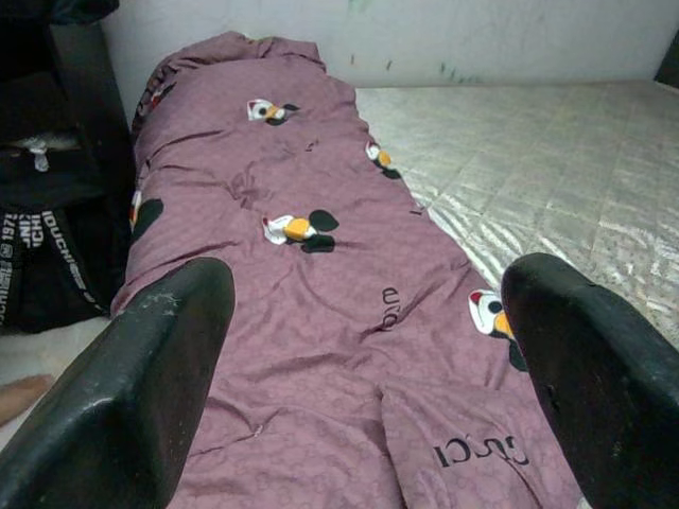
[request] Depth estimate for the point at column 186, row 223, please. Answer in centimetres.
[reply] Approximately 70.1 cm
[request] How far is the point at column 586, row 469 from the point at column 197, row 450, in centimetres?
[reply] Approximately 41.5 cm
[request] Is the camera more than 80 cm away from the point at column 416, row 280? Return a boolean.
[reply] False
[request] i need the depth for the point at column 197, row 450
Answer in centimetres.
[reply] Approximately 41.4 cm
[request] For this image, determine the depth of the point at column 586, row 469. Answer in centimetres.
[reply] Approximately 7.2 cm
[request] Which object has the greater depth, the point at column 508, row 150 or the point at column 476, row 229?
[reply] The point at column 508, row 150
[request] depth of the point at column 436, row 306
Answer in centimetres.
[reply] Approximately 57.3 cm
